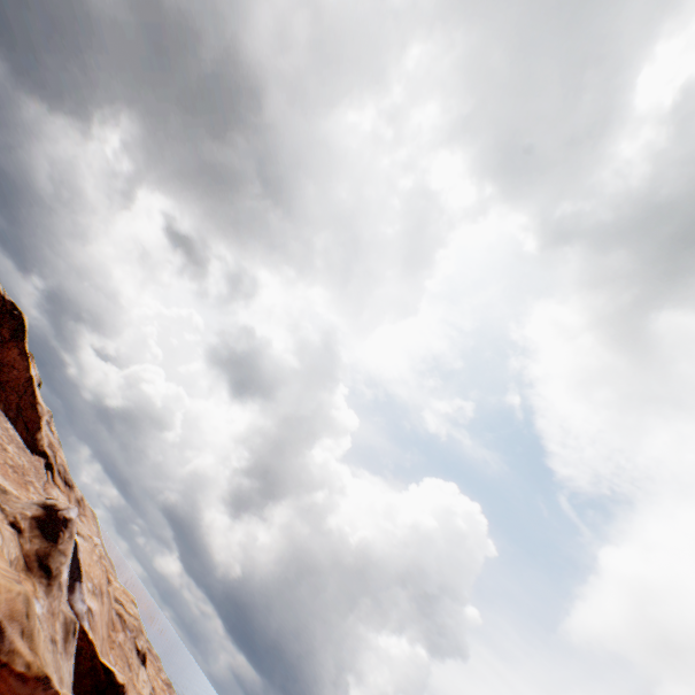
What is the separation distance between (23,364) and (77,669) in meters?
33.0

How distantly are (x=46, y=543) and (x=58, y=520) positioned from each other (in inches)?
57.2

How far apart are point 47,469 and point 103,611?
2406 cm

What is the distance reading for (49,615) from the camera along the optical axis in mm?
18064

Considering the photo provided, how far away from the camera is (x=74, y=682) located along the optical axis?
75.8 ft

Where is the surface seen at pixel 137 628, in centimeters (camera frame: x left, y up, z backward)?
(2077, -2787, -3547)

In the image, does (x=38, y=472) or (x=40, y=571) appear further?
(x=38, y=472)

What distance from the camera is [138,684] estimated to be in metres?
31.9

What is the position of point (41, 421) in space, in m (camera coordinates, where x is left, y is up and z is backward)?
(37.59, -9.15, -44.28)

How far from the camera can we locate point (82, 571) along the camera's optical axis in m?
26.7

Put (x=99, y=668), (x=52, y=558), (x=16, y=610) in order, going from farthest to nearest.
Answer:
(x=99, y=668) → (x=52, y=558) → (x=16, y=610)

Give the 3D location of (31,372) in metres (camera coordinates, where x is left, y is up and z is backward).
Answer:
(37.44, -3.10, -42.71)

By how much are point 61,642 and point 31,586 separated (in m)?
3.84

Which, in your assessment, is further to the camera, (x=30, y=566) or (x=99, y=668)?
(x=99, y=668)

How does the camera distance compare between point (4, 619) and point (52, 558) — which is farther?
point (52, 558)

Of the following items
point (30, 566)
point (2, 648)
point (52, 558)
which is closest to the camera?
point (2, 648)

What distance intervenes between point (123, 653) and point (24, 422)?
27996mm

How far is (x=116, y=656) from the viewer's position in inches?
1205

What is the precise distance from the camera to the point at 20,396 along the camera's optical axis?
4194 centimetres

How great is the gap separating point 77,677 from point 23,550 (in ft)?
39.3

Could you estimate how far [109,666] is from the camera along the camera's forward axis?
23.7m

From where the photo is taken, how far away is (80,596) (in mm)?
25503

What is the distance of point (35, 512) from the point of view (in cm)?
2027
